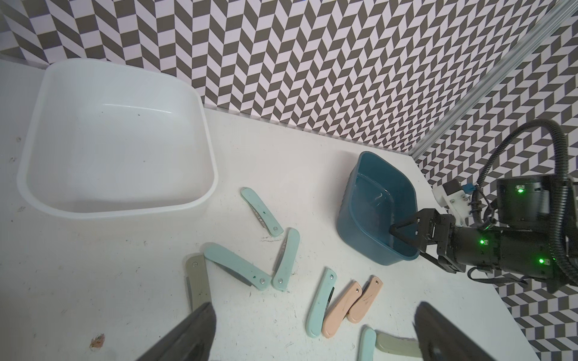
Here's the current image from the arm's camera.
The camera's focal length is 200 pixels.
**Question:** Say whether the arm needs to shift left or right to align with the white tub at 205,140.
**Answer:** left

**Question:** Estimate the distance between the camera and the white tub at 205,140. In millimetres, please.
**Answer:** 304 millimetres

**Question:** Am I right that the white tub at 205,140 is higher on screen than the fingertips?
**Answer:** yes

